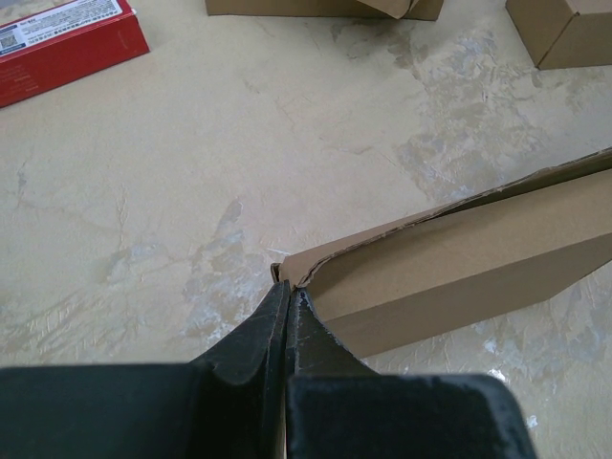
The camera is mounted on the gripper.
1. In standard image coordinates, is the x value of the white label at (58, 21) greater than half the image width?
No
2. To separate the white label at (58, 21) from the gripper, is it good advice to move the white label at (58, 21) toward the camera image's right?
No
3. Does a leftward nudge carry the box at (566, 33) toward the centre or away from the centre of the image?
Toward the centre
